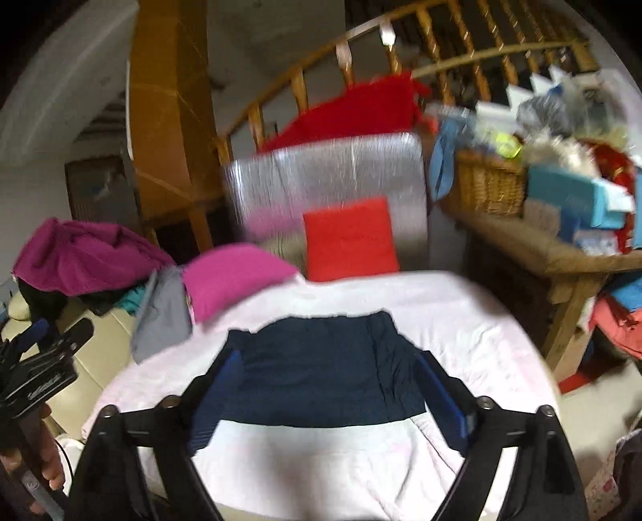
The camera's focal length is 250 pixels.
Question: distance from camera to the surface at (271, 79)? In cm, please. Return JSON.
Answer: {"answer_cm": 294.6}

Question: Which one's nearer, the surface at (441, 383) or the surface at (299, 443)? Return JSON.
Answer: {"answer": "surface at (441, 383)"}

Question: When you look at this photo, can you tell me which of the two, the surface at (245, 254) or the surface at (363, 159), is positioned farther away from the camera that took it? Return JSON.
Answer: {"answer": "surface at (363, 159)"}

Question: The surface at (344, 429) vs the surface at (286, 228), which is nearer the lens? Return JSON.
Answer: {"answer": "surface at (344, 429)"}

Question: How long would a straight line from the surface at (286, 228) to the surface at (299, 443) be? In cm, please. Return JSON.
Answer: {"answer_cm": 101.0}

